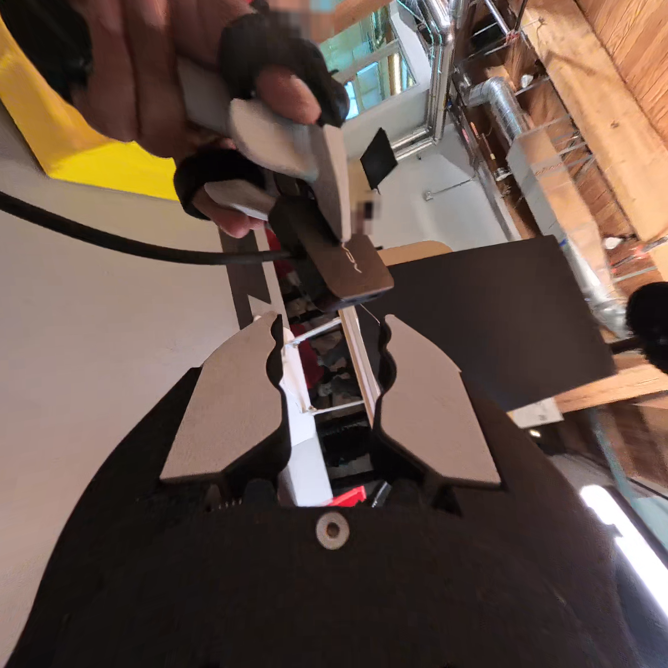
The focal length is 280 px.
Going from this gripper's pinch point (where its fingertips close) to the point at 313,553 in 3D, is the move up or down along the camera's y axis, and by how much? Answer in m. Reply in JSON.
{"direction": "down", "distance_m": 0.045}

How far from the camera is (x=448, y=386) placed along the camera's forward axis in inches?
3.41

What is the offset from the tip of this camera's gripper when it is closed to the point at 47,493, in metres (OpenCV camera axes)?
(-0.169, 0.102, 0.022)

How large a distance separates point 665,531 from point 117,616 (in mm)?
5788

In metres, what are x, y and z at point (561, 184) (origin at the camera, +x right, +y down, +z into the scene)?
(2.189, -1.433, 2.694)

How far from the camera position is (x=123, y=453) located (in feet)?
0.213

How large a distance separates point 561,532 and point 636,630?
40.6 centimetres

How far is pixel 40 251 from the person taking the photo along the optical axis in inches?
8.03

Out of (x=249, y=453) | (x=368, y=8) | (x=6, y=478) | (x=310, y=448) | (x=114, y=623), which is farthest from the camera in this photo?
(x=368, y=8)

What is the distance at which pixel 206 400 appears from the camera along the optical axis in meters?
0.079

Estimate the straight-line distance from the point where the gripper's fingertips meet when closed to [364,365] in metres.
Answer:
0.290

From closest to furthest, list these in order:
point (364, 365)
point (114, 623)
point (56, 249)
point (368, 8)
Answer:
point (114, 623), point (56, 249), point (364, 365), point (368, 8)

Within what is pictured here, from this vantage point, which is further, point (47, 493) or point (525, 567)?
point (47, 493)

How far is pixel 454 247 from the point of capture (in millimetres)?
4520

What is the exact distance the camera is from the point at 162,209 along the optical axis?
34.7 centimetres

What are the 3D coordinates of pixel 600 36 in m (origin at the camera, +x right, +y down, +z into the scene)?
(2.439, -2.720, 2.564)

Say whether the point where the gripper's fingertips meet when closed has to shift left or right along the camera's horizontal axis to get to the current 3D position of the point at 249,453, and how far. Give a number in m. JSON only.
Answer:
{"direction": "left", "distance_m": 0.019}

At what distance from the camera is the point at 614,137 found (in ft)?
7.976

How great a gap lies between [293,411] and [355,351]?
16.6 cm

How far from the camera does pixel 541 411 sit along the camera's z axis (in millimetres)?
2288

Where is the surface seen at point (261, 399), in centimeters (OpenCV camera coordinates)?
(-2.1, 1.9, 8.0)

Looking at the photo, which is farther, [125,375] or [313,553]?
[125,375]

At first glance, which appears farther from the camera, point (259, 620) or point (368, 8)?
point (368, 8)

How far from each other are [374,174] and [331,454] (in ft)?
6.616

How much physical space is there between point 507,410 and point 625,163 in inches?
130.94

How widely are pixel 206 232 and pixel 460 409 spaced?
0.452 meters

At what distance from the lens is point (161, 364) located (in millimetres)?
272
